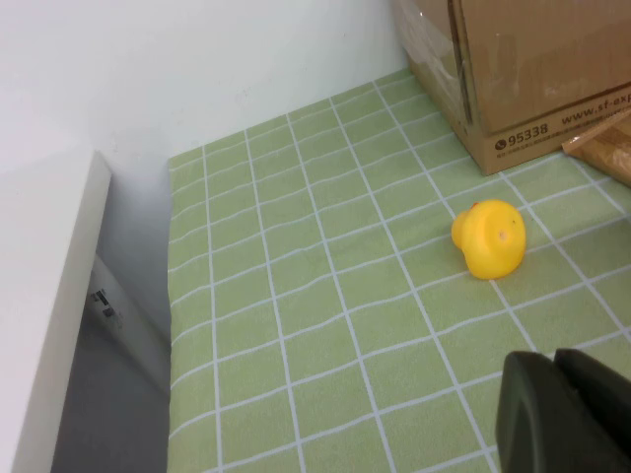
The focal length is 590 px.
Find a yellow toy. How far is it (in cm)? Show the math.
Position in the image: (490, 239)
Edges: (473, 204), (511, 273)
Size in the image = sqrt((511 - 473)^2 + (273 - 204)^2) = 79 px
Actual size ≈ 5.0 cm
Depth = focal length * actual size / size in the image = 590 * 5.0 / 79 = 37.3 cm
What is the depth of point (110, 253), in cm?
69.4
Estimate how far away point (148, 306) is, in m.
0.760
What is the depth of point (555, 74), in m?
0.390
